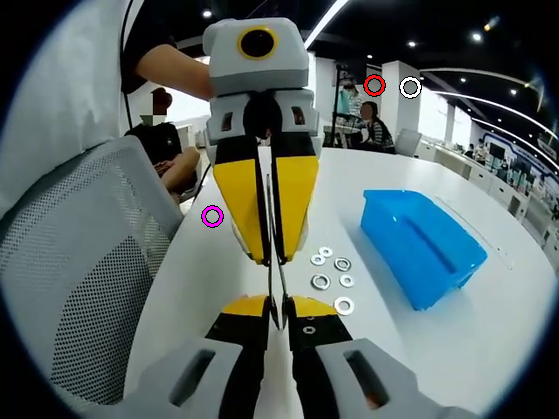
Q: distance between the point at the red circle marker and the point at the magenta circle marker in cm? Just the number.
506.5
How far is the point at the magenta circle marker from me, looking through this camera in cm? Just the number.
26.4
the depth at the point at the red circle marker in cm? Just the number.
333.4
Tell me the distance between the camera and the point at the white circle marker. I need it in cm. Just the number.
256.4
